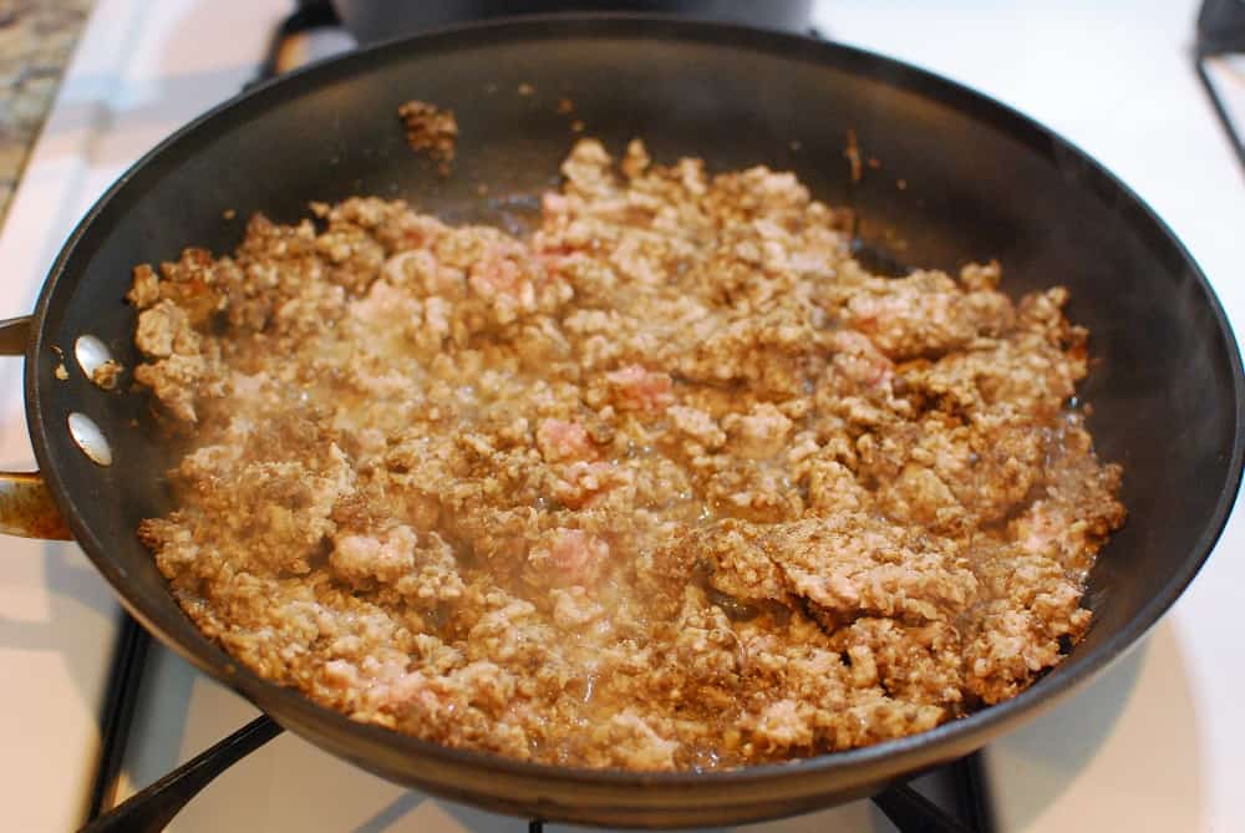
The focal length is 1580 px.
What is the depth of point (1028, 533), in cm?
38.4
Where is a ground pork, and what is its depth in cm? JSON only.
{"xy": [620, 471], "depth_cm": 38.9}
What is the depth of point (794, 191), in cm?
46.4
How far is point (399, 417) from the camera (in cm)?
40.4
